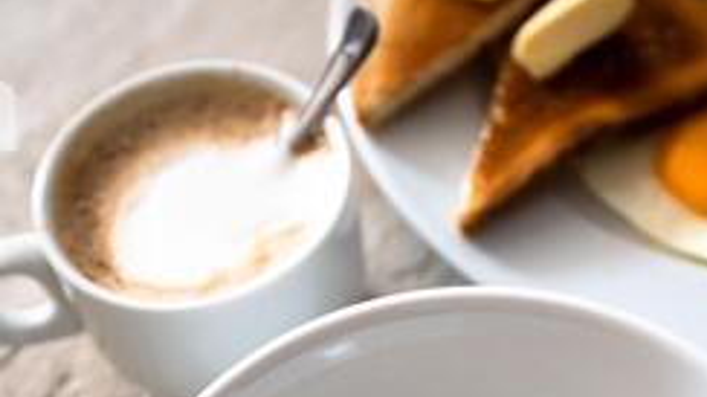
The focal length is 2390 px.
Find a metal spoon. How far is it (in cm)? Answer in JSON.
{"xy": [334, 76], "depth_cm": 66.2}
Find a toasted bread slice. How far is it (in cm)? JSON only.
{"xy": [604, 79], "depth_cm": 70.7}
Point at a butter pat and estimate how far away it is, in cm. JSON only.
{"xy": [572, 24], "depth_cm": 69.2}
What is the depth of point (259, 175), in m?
0.67
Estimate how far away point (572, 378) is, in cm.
57.6
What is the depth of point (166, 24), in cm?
76.9
